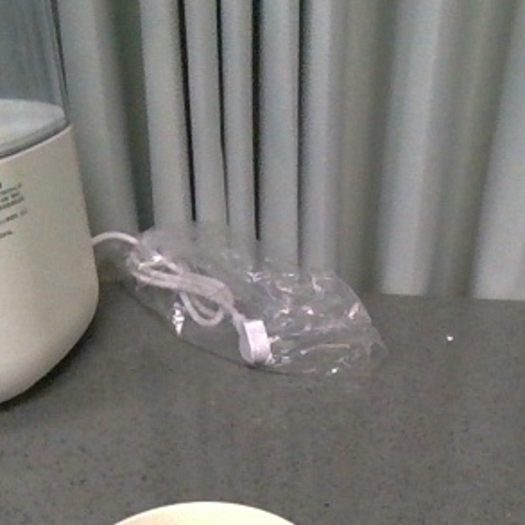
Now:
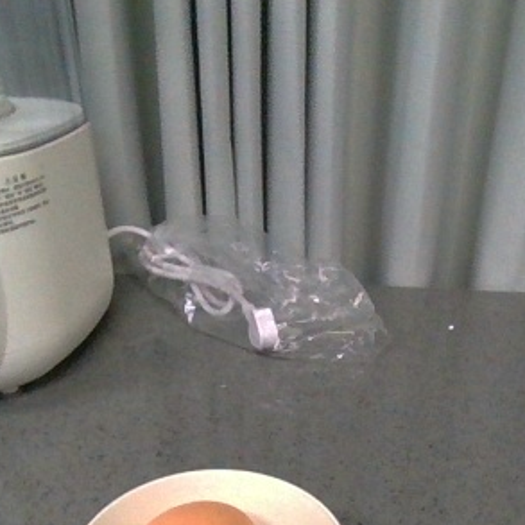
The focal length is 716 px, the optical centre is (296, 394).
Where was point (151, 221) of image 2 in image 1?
[138, 227]
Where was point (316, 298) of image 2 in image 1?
[309, 309]
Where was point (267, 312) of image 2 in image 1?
[259, 324]
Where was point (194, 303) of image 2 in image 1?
[183, 314]
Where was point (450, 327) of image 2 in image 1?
[449, 338]
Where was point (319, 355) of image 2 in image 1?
[313, 370]
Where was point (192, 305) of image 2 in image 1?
[181, 315]
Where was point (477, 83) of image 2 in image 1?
[477, 84]
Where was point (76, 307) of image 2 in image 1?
[57, 320]
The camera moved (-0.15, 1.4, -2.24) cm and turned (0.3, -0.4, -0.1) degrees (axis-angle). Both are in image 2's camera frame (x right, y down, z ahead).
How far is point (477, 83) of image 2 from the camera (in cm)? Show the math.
Match in image 1: (477, 84)
Lens distortion: small
With the camera's turn undone = (477, 84) rotated by (-0.3, 0.4, 0.1) degrees = (482, 88)
Shift in x = 482 − 477 = 5 px, too small to triangulate
Depth by eye ≈ 62.8 cm
